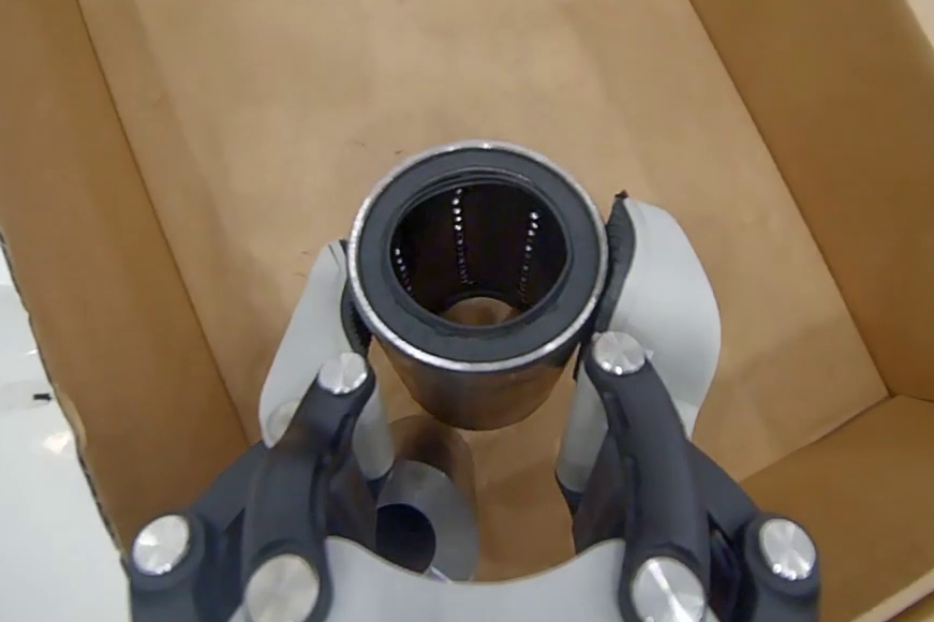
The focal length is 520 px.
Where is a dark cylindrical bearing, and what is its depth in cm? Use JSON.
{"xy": [473, 385], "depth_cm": 10.2}
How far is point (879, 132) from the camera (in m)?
0.133
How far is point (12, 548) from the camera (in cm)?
16.0
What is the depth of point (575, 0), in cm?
18.1
